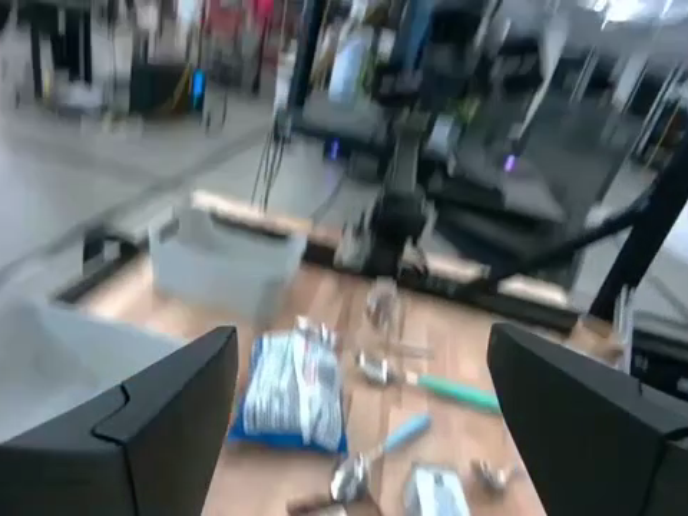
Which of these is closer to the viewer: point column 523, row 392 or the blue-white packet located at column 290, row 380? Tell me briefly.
Point column 523, row 392 is the nearer one.
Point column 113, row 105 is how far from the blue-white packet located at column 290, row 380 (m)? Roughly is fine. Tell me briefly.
That's roughly 4.22 meters.
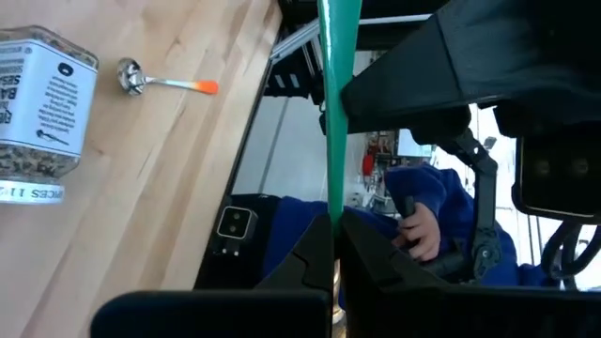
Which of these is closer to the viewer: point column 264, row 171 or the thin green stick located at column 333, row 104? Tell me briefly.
The thin green stick located at column 333, row 104 is the nearer one.
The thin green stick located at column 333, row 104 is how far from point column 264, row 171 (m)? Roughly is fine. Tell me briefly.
That's roughly 2.30 meters.
